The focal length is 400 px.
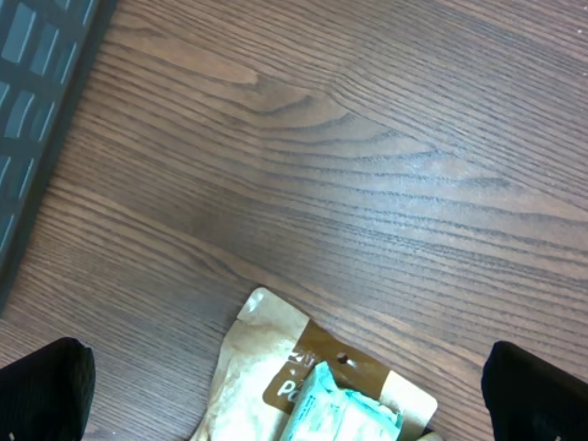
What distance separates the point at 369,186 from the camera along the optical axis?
10.93 inches

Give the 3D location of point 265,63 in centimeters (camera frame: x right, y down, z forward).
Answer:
(-2.0, -10.8, 27.2)

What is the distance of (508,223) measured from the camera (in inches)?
11.03

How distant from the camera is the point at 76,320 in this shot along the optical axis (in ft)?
0.93

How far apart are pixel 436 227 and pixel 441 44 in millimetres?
124

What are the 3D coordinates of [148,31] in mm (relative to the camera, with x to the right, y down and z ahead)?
(-100, -131, 270)

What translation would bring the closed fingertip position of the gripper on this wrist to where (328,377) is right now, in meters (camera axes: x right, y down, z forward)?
(0.027, 0.069, 0.165)

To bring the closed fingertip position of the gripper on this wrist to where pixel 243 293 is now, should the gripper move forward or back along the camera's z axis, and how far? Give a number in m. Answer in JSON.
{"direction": "forward", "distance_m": 0.187}

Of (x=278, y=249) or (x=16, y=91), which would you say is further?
(x=278, y=249)

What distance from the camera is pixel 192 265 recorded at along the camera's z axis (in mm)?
281

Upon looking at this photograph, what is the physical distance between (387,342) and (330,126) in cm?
15.7

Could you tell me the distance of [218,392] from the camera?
0.866 feet

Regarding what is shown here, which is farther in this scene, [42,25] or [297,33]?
[297,33]

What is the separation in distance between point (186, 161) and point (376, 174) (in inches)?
5.20

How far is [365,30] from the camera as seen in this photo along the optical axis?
0.889 feet

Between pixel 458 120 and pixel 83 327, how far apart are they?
30.4 cm

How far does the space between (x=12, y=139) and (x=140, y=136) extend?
0.272 ft

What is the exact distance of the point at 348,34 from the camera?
27.1cm

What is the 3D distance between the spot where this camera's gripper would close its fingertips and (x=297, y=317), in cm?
18.7

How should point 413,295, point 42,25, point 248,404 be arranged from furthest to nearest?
point 413,295, point 248,404, point 42,25

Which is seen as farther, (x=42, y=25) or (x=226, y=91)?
(x=226, y=91)

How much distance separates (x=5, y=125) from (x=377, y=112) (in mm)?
220

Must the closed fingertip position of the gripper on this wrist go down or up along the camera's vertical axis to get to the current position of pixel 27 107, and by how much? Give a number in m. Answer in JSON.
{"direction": "up", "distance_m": 0.095}

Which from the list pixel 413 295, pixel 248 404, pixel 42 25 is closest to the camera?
pixel 42 25

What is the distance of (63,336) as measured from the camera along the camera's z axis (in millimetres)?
284

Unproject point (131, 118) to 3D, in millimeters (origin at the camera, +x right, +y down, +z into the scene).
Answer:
(-114, -71, 273)

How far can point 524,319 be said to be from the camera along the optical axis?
0.28 m
